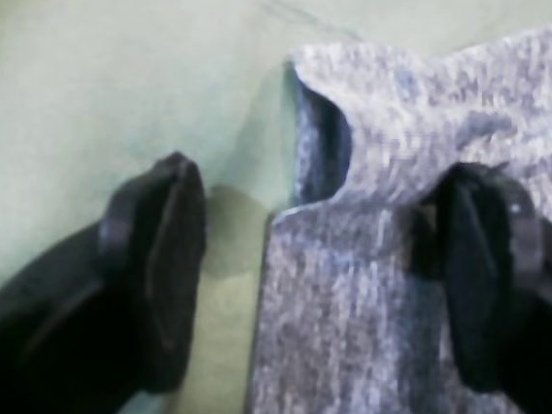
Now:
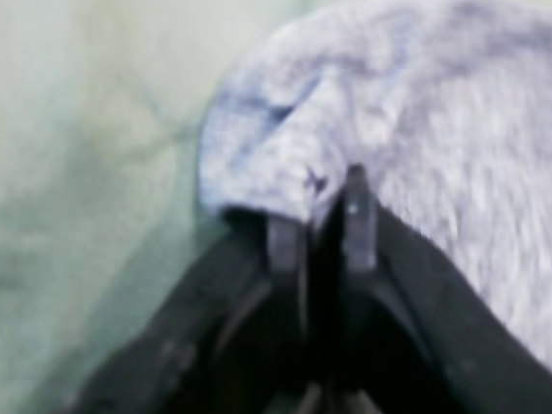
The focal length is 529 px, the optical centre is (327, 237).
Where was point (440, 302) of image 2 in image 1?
on the gripper
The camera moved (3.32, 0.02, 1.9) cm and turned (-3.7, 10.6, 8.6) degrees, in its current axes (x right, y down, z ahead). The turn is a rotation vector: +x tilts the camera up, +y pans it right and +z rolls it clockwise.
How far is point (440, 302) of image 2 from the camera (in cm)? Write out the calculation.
In image 1: it moves with the camera, so can't triangulate
Estimated depth ≈ 7.8 cm
